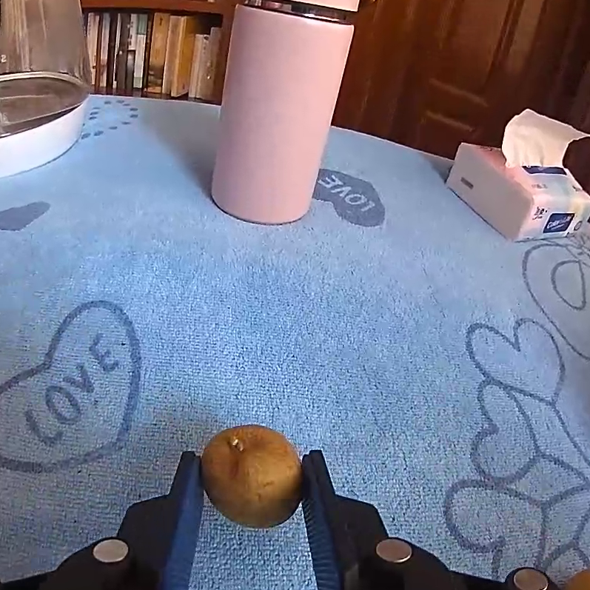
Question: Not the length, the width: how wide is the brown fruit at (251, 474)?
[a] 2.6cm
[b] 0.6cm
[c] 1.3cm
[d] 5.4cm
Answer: [a] 2.6cm

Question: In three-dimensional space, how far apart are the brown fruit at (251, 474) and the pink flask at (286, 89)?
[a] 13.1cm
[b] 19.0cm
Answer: [b] 19.0cm

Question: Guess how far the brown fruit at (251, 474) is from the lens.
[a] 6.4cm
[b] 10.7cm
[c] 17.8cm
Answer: [b] 10.7cm

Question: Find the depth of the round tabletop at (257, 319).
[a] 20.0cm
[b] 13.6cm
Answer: [a] 20.0cm

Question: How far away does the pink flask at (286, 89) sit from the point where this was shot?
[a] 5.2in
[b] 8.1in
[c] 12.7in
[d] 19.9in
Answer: [b] 8.1in

